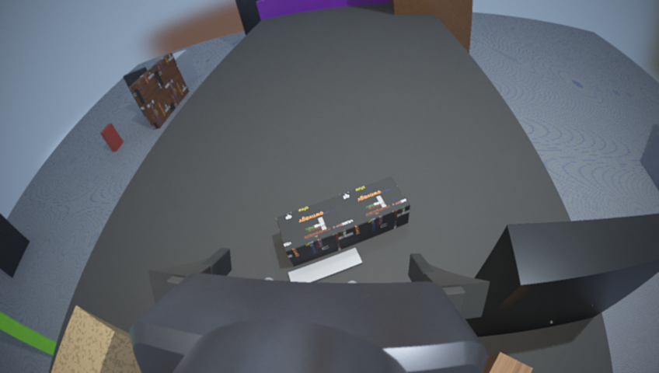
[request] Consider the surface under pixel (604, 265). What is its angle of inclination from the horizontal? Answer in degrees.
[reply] 0
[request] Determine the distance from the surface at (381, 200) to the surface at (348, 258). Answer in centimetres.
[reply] 8.4
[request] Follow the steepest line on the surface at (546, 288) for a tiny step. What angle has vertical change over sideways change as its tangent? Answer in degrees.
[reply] 90
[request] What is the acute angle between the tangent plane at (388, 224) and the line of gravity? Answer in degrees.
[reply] 0
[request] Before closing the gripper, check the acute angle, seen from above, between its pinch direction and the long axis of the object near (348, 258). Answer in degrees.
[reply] 21
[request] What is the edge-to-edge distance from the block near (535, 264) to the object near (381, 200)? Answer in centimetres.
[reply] 12.5
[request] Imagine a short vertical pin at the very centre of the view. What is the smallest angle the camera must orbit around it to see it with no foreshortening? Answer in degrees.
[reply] 47
